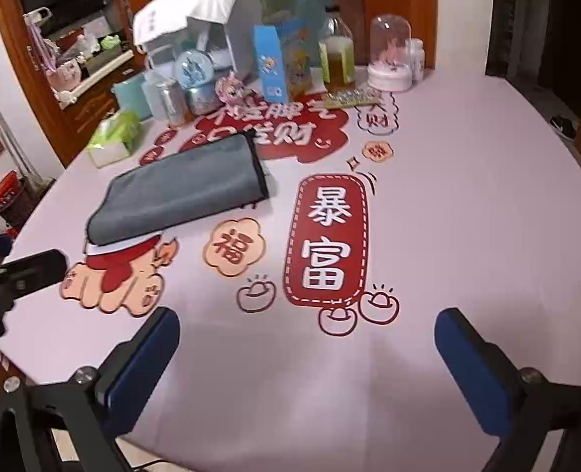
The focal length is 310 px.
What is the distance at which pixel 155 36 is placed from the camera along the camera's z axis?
0.574m

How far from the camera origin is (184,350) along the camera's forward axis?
0.299 m

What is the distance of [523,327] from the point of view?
0.245m

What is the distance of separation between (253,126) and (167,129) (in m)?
0.224

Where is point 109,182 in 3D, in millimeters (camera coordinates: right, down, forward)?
(-352, -98, 509)

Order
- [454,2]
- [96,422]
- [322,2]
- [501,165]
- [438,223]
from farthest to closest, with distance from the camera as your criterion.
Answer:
[322,2] → [454,2] → [501,165] → [438,223] → [96,422]

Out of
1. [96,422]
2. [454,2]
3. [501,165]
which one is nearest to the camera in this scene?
[96,422]

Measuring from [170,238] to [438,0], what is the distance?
2.663 ft

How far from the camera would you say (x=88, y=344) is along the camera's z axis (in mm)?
312

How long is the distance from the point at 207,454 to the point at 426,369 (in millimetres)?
223

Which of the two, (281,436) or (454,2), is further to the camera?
(454,2)

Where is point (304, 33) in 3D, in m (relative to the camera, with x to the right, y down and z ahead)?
(0.026, -0.446, 0.562)

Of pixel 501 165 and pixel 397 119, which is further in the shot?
pixel 397 119

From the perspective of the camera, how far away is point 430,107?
53.6 cm

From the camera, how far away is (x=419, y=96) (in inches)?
22.53

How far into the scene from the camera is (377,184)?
0.413 meters

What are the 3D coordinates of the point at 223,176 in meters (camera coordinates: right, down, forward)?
(-0.103, -0.090, 0.450)

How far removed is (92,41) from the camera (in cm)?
130.6

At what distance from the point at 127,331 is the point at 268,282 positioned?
188 mm

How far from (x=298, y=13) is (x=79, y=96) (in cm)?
131.8

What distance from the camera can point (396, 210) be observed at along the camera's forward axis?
37.7 centimetres

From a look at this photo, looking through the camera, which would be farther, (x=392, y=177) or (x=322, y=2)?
(x=322, y=2)

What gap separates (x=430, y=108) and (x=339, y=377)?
538 millimetres
